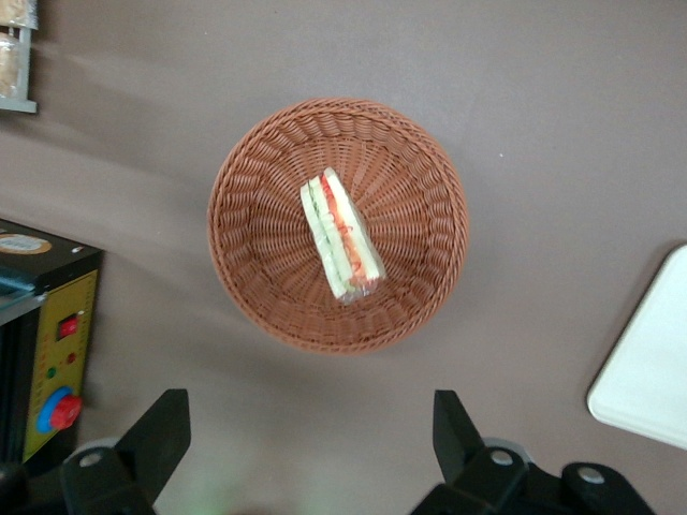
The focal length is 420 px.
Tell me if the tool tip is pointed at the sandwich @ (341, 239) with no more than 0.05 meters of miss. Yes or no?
yes
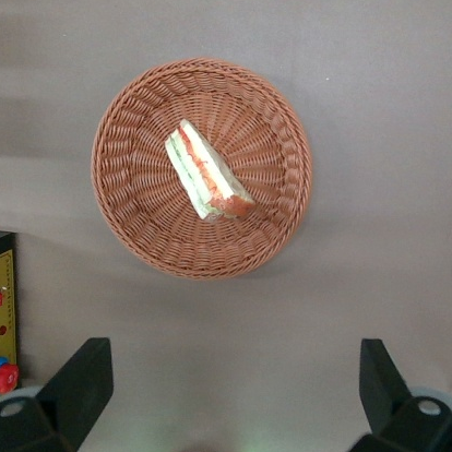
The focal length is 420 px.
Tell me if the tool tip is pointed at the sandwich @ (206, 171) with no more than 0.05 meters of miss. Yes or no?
no
